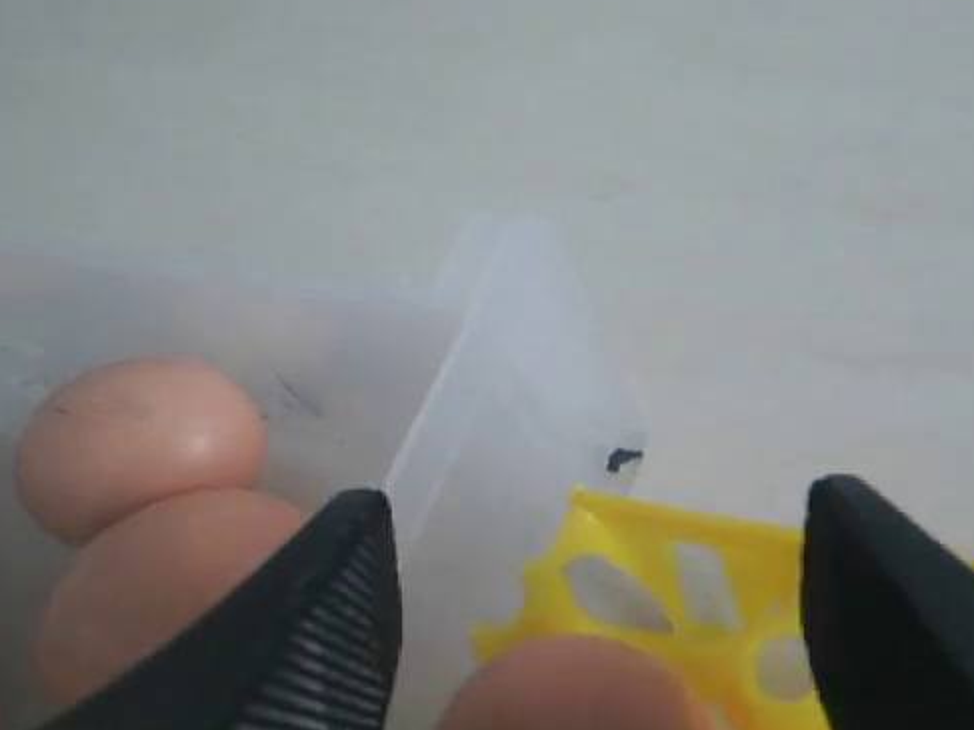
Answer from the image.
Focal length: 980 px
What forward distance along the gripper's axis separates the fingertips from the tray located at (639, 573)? 5.8 centimeters
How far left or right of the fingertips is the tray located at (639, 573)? 0.9 centimeters to the right
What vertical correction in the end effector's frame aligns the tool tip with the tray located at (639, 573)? 4.6 centimeters down
